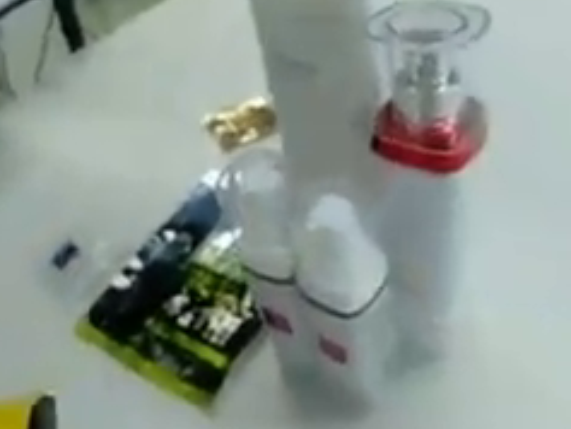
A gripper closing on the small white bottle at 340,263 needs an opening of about 3.1 centimetres.
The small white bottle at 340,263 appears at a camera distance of 17.0 centimetres.
